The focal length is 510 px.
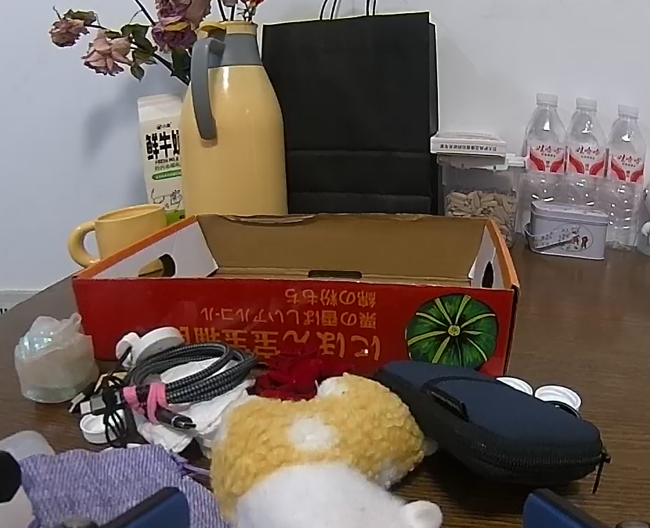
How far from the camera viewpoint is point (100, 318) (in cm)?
37.7

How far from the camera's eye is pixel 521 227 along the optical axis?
2.347 feet

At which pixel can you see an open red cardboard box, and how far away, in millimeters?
[289, 315], 339 millimeters

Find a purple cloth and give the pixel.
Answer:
(137, 495)

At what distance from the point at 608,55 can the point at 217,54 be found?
569mm

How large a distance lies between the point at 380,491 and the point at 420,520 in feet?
0.062

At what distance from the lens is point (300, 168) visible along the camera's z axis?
75.7 cm

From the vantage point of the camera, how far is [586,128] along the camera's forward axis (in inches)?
27.24

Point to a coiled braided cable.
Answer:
[192,377]

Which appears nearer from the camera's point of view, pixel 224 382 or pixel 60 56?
pixel 224 382

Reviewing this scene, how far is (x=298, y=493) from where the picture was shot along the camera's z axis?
0.169 m

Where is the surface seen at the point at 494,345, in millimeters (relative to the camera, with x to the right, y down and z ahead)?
(108, 50, 313)

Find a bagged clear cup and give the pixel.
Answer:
(54,363)

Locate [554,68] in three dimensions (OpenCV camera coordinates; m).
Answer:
(0.342, -0.320, 0.704)

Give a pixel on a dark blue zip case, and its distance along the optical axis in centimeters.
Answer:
(496, 426), 18.9 centimeters

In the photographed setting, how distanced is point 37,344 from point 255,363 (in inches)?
6.16

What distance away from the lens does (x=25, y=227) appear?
1106 millimetres

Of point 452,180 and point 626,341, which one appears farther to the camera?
point 452,180

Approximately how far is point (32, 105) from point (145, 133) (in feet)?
1.695

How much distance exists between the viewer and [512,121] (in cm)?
74.9

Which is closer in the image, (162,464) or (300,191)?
(162,464)

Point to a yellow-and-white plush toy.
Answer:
(330,495)

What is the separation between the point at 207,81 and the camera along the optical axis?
56.7 cm
